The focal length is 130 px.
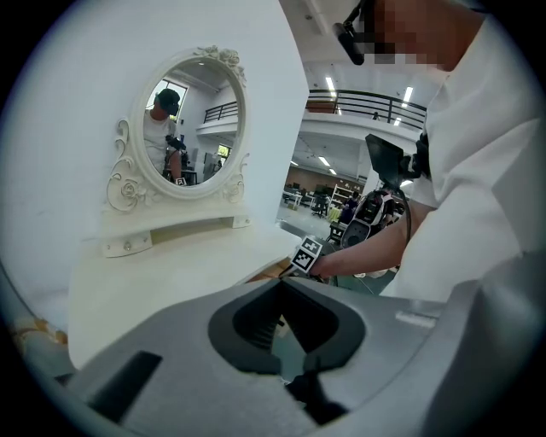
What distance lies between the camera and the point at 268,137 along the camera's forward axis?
783 mm

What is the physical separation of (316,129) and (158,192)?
3.360 meters

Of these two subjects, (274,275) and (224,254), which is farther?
(274,275)

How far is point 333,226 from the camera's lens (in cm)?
309.6

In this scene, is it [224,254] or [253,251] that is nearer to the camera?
[224,254]

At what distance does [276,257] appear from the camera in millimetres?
539

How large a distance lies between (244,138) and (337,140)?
3.178 m

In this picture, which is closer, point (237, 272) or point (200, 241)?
point (237, 272)

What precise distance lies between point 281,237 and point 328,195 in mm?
4568

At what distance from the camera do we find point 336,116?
7.478ft

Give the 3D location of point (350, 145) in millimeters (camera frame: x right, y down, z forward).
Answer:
(1917, -1829, 2762)

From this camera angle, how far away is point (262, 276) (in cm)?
58.5

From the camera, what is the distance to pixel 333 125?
2.412 m

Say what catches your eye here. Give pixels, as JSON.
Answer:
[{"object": "oval mirror", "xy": [192, 128]}]

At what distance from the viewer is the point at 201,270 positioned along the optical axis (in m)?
0.351

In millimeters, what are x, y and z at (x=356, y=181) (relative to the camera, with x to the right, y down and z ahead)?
(2993, -1321, 4204)

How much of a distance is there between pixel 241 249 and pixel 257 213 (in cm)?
50.9

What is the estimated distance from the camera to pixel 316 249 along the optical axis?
15.17 inches
